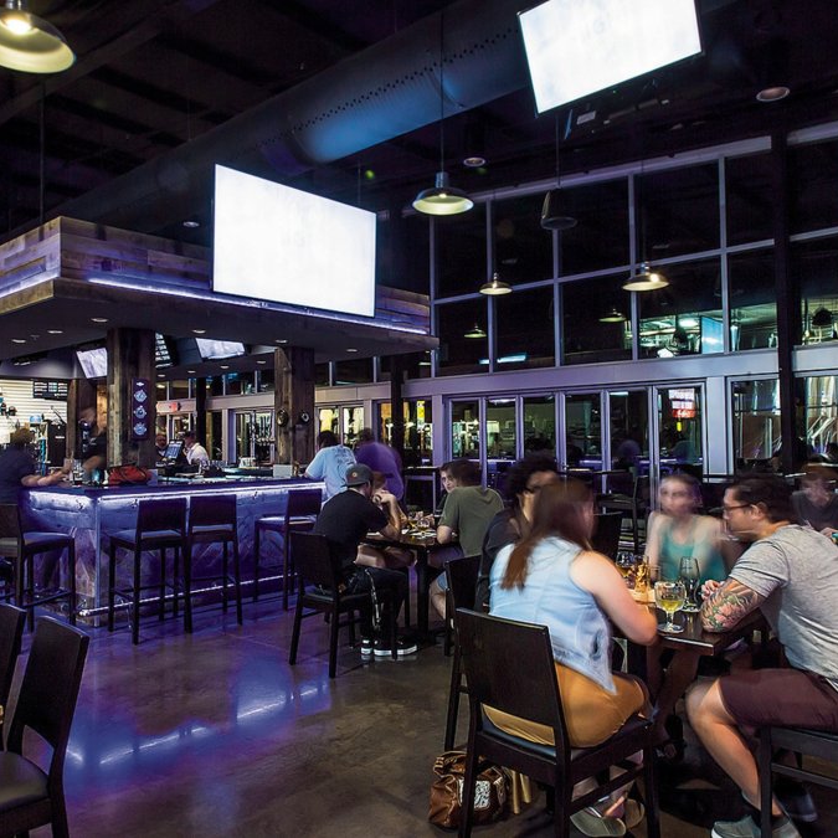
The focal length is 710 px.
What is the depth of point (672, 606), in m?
2.896
